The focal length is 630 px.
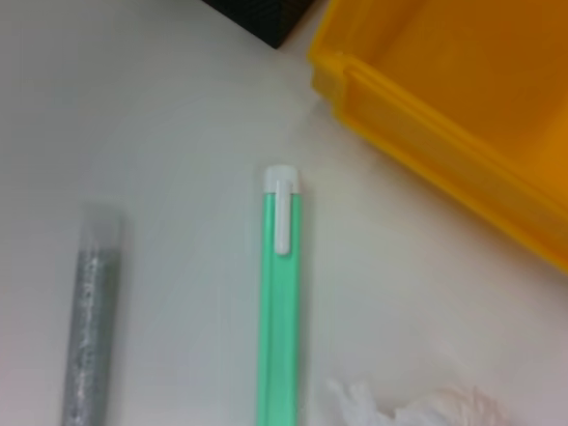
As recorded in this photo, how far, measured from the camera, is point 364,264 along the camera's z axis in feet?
0.85

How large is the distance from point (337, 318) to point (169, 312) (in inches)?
2.63

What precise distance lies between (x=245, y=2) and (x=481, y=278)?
15.0 centimetres

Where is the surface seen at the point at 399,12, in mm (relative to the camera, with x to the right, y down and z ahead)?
(48, -84, 264)

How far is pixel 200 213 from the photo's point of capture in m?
0.26

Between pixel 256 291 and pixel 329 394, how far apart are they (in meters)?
0.05

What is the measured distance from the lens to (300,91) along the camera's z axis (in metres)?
0.27

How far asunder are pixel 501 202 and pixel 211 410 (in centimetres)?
13.2

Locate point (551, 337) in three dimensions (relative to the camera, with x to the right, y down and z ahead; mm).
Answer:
(108, 50, 257)

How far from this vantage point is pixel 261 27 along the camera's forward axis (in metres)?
0.27

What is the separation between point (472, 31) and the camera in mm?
285

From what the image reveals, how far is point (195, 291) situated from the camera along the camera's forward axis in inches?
9.89

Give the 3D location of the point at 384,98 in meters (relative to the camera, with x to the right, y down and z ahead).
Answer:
(0.034, -0.039, 0.212)

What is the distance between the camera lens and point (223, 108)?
0.27 m

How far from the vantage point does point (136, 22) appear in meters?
0.28

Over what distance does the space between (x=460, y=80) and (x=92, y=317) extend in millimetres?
184

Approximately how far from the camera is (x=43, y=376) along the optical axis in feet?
0.79

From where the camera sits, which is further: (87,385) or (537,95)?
(537,95)

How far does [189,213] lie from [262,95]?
6.1 centimetres
